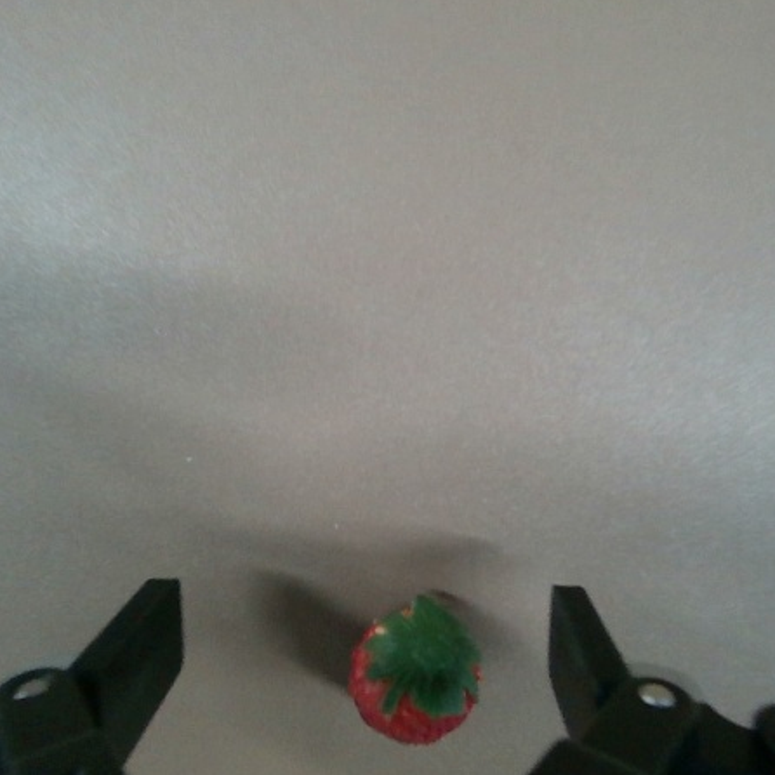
Q1. How far am I from the small strawberry, measured at the fingertips in centimetres? Number only.
A1. 1.8

